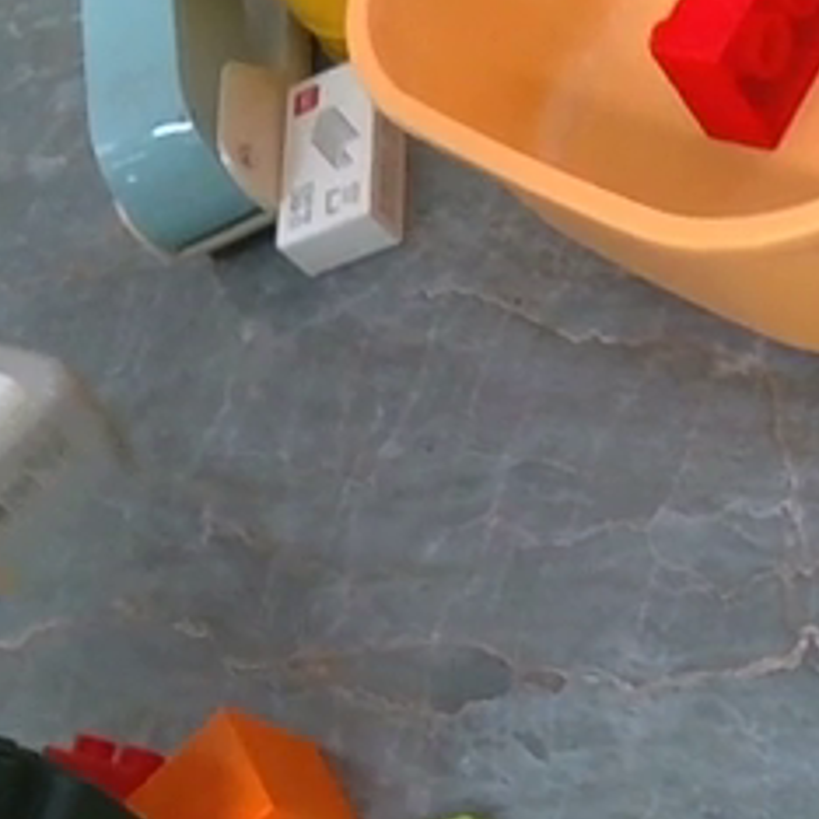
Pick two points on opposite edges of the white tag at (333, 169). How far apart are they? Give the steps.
True size ≈ 3.4 cm
Opposite edges: (280, 166), (403, 174)
Size in pixels = sqrt((403 - 280)^2 + (174 - 166)^2) = 123 px
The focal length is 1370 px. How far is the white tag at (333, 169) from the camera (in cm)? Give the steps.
Depth = focal length * true size / size in pixels = 1370 * 3.4 / 123 = 37.9 cm
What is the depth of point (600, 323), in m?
0.318
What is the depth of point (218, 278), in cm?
38.9
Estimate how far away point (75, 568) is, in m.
0.376
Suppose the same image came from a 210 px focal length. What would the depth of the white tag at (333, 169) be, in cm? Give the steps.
Depth = focal length * true size / size in pixels = 210 * 3.4 / 123 = 5.8 cm
